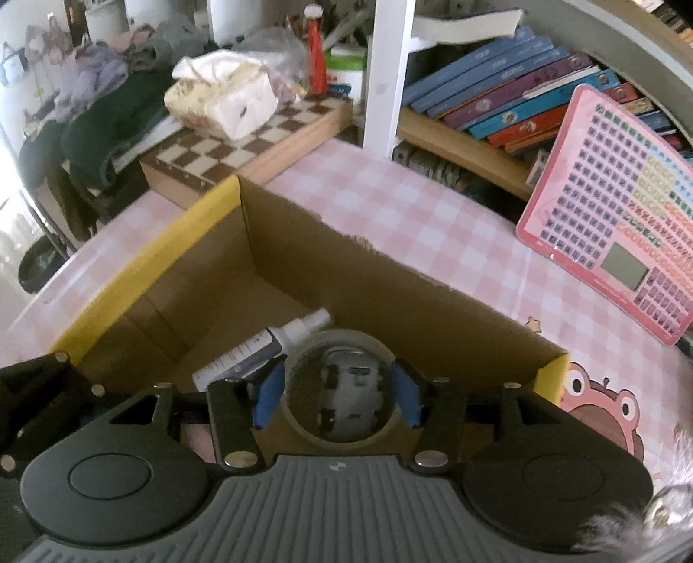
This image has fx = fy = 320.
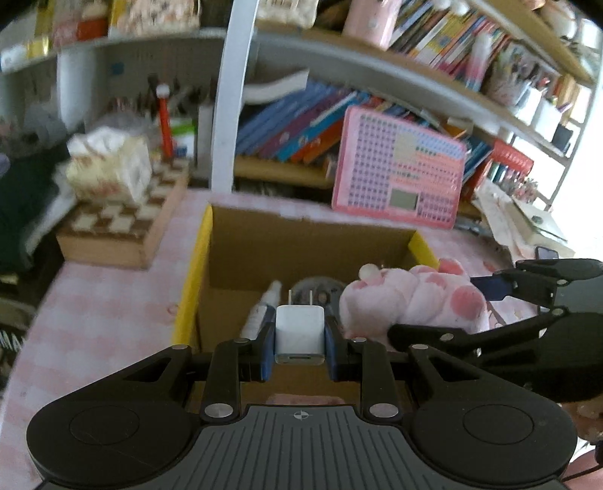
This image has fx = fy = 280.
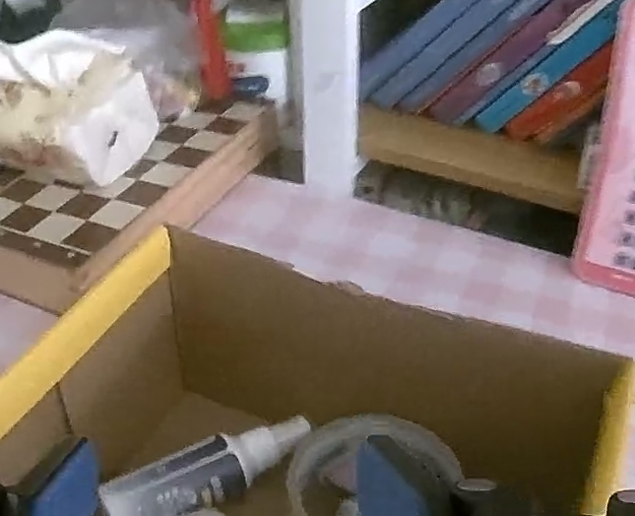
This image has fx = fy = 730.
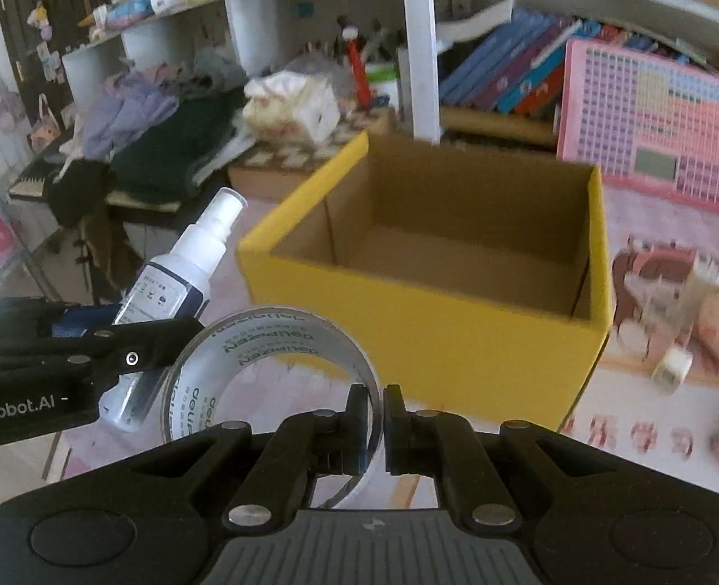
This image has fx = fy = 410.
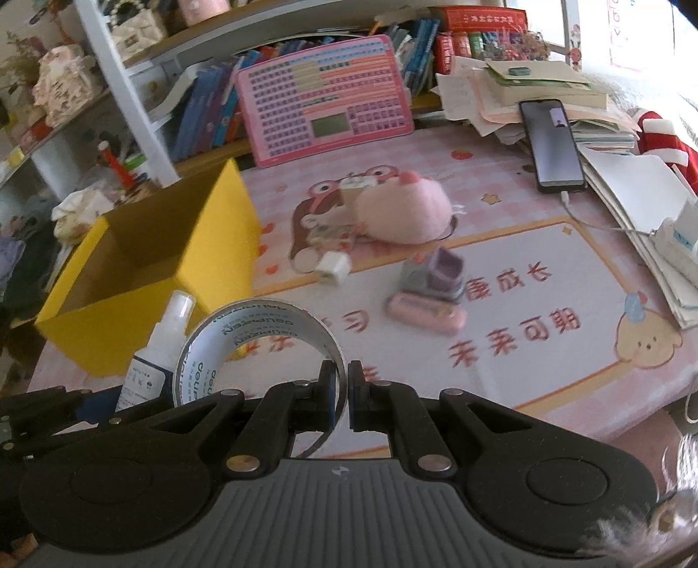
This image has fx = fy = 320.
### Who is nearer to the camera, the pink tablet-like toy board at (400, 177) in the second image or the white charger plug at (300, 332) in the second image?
white charger plug

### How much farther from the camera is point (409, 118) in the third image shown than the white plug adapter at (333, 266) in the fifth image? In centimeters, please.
31.8

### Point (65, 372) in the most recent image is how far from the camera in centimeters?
35.5

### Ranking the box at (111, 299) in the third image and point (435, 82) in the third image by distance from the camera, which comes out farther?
point (435, 82) in the third image

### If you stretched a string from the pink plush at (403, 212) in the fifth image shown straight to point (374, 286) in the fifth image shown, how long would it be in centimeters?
8.1

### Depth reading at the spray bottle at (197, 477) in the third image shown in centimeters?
34.0

